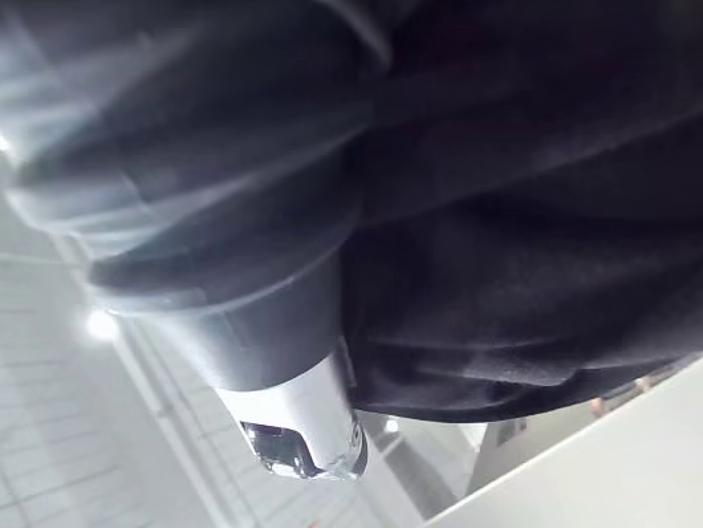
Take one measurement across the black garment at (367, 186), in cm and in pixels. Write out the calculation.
Real span: about 7.0 cm
Edge pixels: (367, 32), (367, 409)
Span in the image = 409 - 32 = 377 px
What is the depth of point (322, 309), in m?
0.071
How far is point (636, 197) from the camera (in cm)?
6.5
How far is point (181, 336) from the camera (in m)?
0.068
